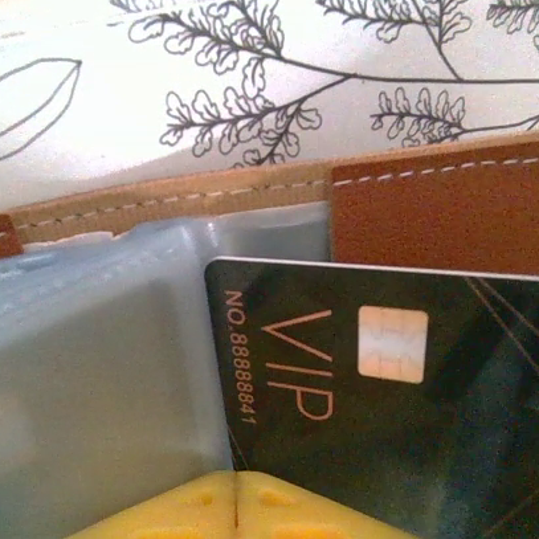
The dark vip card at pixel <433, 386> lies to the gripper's right.
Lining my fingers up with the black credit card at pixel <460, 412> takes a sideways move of 1.2 inches right.
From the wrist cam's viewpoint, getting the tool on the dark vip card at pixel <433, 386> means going up.
